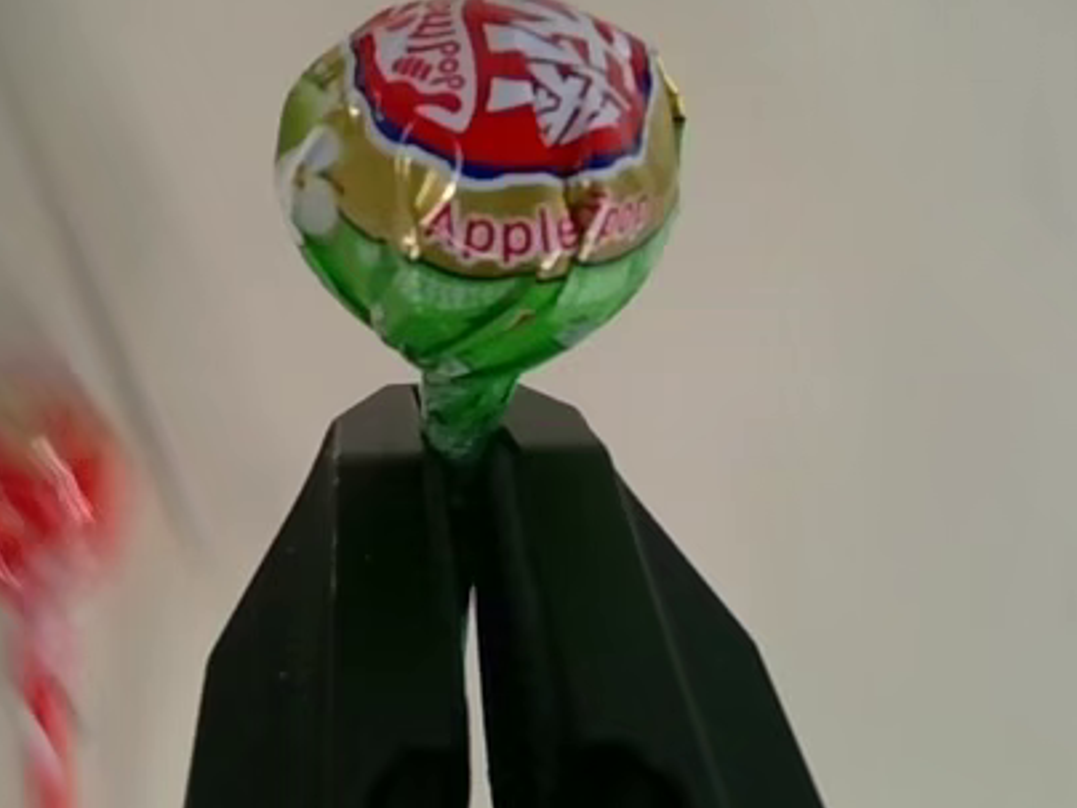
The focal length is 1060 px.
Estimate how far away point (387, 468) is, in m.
0.079
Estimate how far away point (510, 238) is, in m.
0.068
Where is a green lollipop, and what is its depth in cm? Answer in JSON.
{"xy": [483, 172], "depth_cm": 6.8}
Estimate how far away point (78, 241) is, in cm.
15.1
